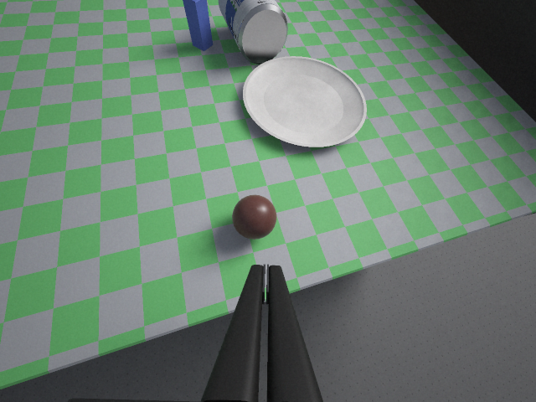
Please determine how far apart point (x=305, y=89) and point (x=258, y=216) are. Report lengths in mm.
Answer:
228 mm
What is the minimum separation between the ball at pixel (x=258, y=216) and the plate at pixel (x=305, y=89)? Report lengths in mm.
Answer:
86 mm
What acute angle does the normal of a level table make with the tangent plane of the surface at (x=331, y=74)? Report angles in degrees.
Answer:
69 degrees
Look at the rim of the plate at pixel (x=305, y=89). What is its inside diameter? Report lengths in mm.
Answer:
165 mm
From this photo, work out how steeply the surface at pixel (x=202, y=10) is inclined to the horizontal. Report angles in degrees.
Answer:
90 degrees
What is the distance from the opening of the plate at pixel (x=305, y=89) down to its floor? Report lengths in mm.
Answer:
9 mm
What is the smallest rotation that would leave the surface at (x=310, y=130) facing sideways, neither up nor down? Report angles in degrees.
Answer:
88 degrees
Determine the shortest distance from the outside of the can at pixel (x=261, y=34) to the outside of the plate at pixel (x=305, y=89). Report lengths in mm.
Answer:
6 mm
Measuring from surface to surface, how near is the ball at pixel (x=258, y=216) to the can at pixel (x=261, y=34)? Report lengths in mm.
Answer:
226 mm
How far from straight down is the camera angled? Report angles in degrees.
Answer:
24 degrees
